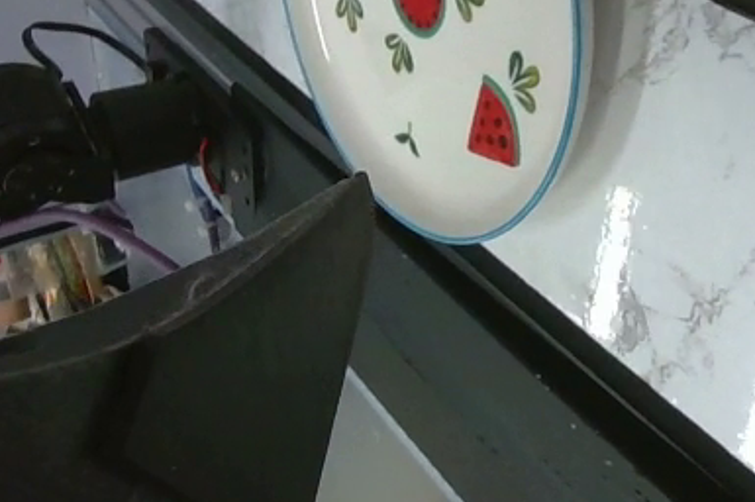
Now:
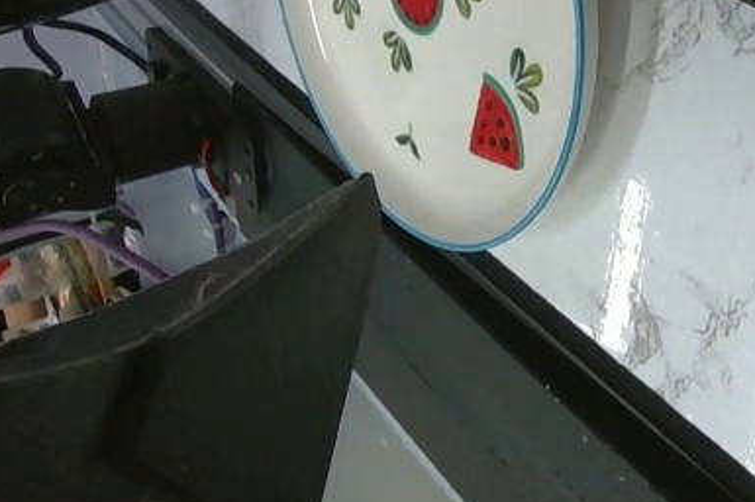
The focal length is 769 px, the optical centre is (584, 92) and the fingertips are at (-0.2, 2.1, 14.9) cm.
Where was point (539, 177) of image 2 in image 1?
[534, 173]
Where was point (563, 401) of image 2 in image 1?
[553, 389]
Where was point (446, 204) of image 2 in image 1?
[442, 200]
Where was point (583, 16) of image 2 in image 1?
[580, 21]
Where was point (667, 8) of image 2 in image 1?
[658, 15]
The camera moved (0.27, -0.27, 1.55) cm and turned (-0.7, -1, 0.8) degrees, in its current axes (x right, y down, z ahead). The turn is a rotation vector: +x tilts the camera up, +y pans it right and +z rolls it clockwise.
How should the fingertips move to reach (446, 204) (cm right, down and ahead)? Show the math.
Same point in image 1: (442, 200)
Lens distortion: small, but the parallax is too slight for a reliable depth
Depth by eye ≈ 30.5 cm
Right of the camera = (x - centre x) * depth / focal length = (446 - 584) * 30.5 / 769 = -5.5 cm
Down from the camera = (y - centre y) * depth / focal length = (204 - 92) * 30.5 / 769 = 4.4 cm
Offset = (right, down, depth) - fingertips = (-5.5, 4.4, 30.5) - (-0.2, 2.1, 14.9) = (-5.3, 2.3, 15.6) cm
Between the fingers? no
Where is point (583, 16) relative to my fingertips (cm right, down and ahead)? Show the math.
Same point in image 1: (580, 21)
Lens distortion: small
Corrected for the turn = (580, 21) rotated by (0.7, 1, -0.8) degrees = (592, 11)
Parallax in x = 592 - 583 = 9 px, too small to triangulate
Depth by eye ≈ 21.6 cm
Right of the camera = (x - centre x) * depth / focal length = (583 - 584) * 21.6 / 769 = 0.0 cm
Down from the camera = (y - centre y) * depth / focal length = (16 - 92) * 21.6 / 769 = -2.1 cm
Offset = (right, down, depth) - fingertips = (0.0, -2.1, 21.6) - (-0.2, 2.1, 14.9) = (0.2, -4.2, 6.7) cm
Between the fingers? no
